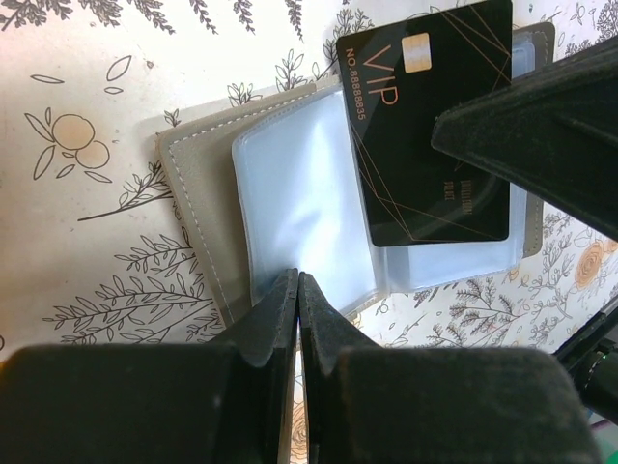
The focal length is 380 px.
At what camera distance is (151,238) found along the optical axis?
12.3 cm

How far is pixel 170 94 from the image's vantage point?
11.4 centimetres

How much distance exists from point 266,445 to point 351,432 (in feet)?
0.116

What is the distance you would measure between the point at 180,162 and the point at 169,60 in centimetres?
3.0

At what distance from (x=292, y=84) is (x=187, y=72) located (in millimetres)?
36

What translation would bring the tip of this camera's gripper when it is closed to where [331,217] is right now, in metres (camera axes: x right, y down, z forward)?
(0.014, -0.025, 0.001)

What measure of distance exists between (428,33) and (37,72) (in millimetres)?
113

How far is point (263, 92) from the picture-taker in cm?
12.8

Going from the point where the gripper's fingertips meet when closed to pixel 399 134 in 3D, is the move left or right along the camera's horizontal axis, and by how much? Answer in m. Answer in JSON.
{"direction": "right", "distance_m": 0.037}

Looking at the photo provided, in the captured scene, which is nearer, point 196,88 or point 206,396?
point 206,396

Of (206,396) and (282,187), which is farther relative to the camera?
(282,187)

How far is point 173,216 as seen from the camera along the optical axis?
125 mm

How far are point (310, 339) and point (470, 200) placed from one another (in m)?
0.093

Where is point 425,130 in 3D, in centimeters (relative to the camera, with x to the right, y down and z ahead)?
(4.4, -3.7, 13.3)

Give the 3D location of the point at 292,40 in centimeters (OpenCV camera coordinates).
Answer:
(-0.3, -6.6, 12.8)

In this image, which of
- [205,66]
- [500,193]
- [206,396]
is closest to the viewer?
[206,396]

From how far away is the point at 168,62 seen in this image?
111 mm

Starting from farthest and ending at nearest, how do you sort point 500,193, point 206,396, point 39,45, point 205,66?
point 500,193 → point 205,66 → point 39,45 → point 206,396

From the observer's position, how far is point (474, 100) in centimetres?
12.2

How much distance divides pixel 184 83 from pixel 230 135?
0.068 ft

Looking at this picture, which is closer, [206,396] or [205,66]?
[206,396]

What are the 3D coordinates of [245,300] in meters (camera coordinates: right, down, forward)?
(-0.021, 0.025, 0.145)

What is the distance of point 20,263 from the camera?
0.107m

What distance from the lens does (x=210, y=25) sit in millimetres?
114

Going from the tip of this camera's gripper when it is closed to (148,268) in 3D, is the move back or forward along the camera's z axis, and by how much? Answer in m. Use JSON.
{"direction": "back", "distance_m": 0.024}

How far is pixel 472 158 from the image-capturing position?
0.415ft

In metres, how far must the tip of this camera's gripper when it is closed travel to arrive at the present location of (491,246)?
0.087
